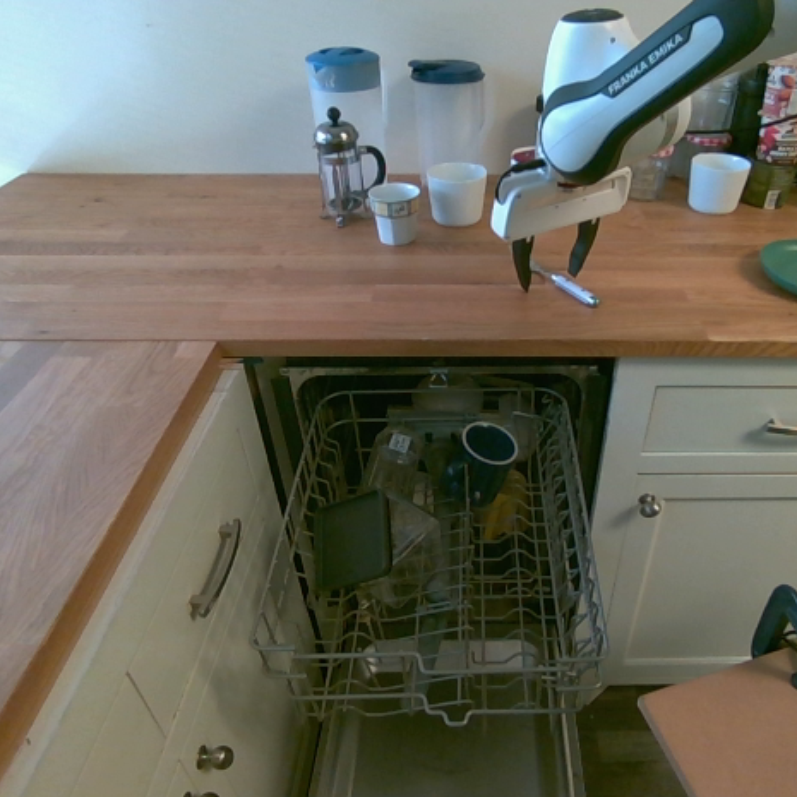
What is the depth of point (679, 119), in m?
0.719
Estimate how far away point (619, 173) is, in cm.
87.7
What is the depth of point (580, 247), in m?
0.959
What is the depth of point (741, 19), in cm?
53.6
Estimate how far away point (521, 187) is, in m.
0.825
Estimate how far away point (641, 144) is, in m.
0.698
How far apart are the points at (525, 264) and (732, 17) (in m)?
0.423
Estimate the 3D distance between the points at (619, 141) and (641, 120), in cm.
3.0
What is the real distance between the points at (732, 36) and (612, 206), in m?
0.377
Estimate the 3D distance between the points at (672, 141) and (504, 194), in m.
0.202
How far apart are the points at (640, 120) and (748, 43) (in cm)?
10.8
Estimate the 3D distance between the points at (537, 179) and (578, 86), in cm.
18.3
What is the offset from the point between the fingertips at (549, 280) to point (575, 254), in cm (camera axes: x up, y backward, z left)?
3.5, 0.8, -3.6
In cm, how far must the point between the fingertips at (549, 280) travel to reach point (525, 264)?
7.2
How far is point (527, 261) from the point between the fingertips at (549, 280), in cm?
7.4
